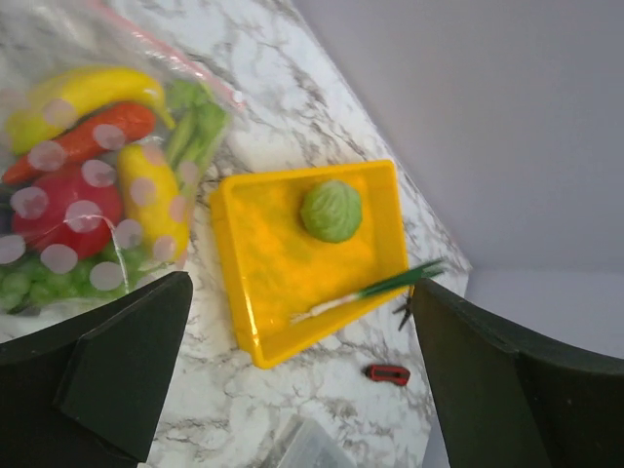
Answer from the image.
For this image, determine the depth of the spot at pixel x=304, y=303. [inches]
Somewhere near 24.2 in.
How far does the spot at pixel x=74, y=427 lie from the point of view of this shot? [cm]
7.9 cm, roughly.
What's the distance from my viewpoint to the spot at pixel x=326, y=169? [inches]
It's about 22.5 in away.
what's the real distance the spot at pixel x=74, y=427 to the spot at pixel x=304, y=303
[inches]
Best guess: 21.3 in.
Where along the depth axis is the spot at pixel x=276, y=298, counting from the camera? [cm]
Roughly 57.4 cm from the viewpoint.
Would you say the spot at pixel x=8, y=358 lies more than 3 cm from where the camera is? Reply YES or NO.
YES.
